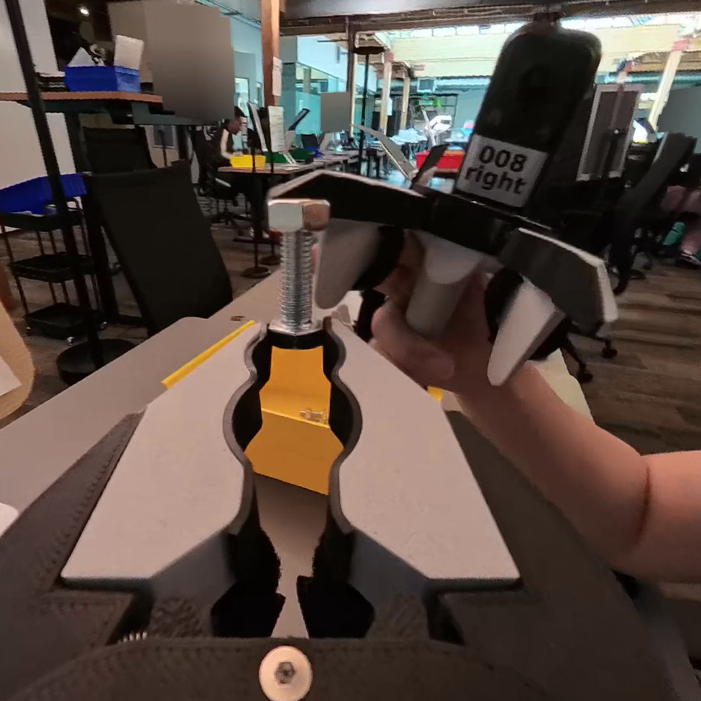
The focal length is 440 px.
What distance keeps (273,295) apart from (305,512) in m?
0.799

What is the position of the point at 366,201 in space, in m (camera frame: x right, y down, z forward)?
(0.004, -0.061, 0.186)

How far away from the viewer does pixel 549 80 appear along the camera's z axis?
8.95 inches

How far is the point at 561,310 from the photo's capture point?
0.147 metres

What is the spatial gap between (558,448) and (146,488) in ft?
1.206

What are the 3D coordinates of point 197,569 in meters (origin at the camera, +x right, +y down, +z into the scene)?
(-0.024, 0.033, 0.064)

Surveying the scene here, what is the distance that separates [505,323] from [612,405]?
2213 mm

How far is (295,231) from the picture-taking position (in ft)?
0.395

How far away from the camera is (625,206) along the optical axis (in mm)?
2122

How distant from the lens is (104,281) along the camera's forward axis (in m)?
2.465

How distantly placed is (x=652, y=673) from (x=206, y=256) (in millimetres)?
1347

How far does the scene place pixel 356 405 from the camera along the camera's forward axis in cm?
9.8

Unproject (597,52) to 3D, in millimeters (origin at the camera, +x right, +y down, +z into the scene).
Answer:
(106, -132, 217)

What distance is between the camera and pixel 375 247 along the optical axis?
0.217 meters

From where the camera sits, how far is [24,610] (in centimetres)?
5.4

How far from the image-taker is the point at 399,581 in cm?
6.6
